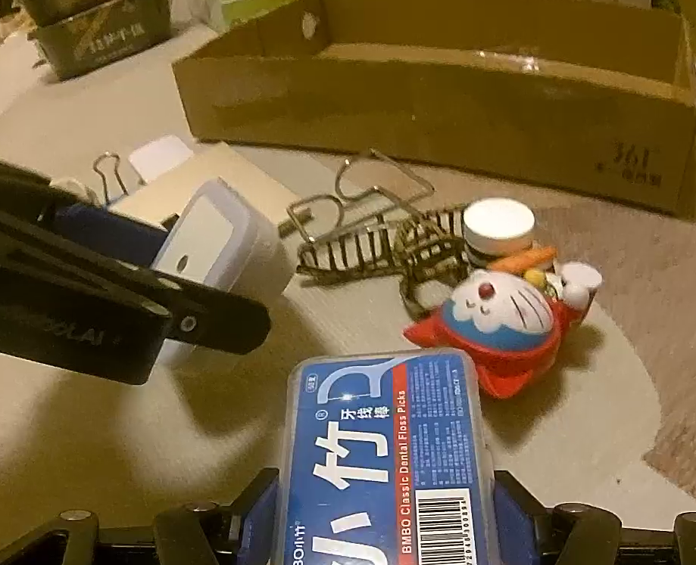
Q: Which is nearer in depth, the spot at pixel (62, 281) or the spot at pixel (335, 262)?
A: The spot at pixel (62, 281).
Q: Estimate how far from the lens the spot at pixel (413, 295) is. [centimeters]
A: 25.2 cm.
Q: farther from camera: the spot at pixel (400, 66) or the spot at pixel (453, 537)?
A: The spot at pixel (400, 66).
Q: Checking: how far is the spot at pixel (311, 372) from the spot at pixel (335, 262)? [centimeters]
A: 13.6 cm.
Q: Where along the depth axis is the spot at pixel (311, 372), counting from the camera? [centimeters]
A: 14.6 cm.
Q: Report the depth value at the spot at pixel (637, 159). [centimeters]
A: 26.3 cm.
